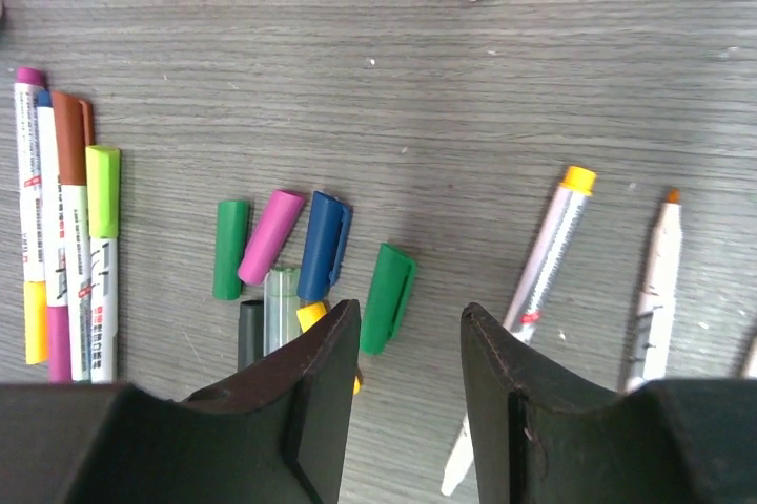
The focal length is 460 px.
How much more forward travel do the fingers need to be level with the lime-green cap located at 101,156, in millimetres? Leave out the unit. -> 78
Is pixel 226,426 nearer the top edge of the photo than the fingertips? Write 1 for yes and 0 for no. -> 0
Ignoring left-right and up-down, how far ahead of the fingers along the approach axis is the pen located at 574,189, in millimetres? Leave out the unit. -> 28
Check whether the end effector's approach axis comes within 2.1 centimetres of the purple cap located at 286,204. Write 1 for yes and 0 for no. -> 0
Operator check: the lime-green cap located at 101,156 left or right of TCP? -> left
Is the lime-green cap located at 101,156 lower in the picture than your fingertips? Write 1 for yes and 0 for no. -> 0
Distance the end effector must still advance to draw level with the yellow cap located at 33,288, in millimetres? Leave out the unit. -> 46
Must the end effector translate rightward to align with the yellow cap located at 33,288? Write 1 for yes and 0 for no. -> 0
